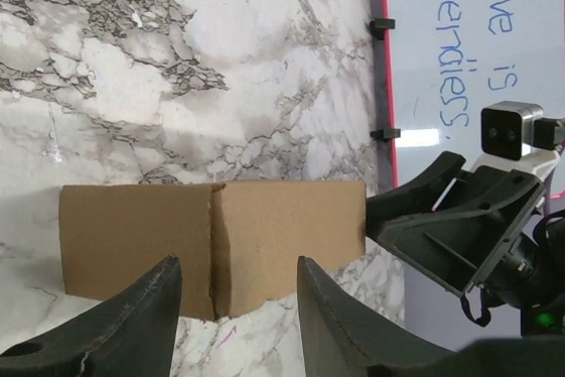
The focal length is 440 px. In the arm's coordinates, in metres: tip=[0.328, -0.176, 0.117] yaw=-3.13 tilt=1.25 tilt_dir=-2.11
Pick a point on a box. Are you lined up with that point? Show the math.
Box: at (238, 228)
Going straight down, the gripper lands at: (195, 264)
Gap right in the image ≈ 0.013 m
Gap up in the image ≈ 0.014 m
Image right, in the arm's axes = (cos(yaw), sin(yaw)) = (cos(-3.13), sin(-3.13)) = (-1.000, -0.012)
Image up, in the arm's axes = (-sin(yaw), cos(yaw)) = (0.012, -1.000)
Move = gap right · image right + gap up · image up = 0.013 · (-1.000, -0.012) + 0.014 · (0.012, -1.000) = (-0.013, -0.014) m
New position = tip + move = (0.328, -0.176) + (-0.013, -0.014) = (0.315, -0.190) m
Length of the move = √((-0.013)² + (-0.014)²) = 0.019 m
Lined up (within 0.02 m)? 0.019 < 0.02, so yes
